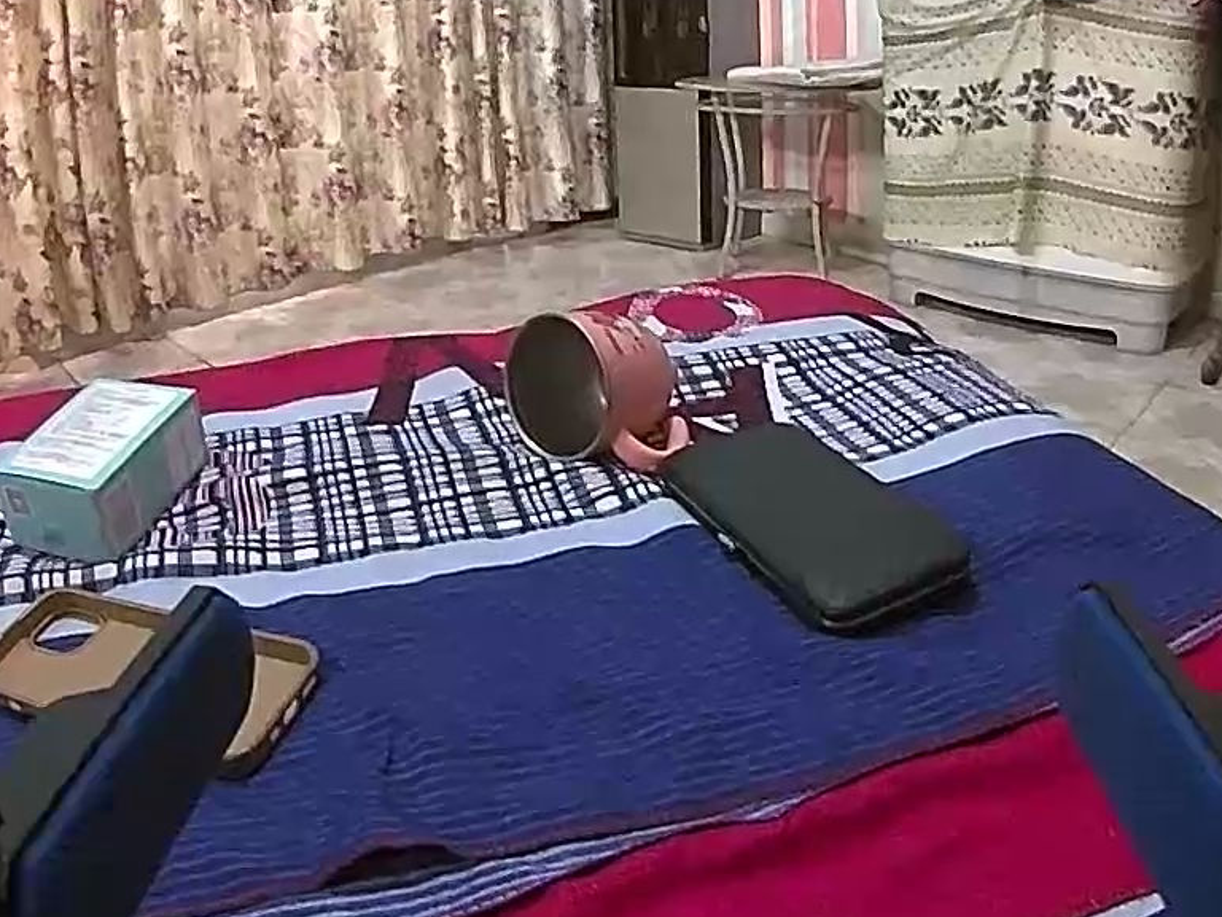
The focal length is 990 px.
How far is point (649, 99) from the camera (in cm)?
306.2
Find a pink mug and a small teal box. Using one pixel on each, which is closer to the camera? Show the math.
Pink mug: at (589, 381), depth ~ 50.3 cm
Small teal box: at (112, 452), depth ~ 43.2 cm
Comparison: 43.2 < 50.3
Closer to the camera: small teal box
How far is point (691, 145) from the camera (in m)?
2.990
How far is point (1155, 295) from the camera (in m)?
1.990
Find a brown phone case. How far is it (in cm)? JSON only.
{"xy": [15, 669], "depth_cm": 33.6}
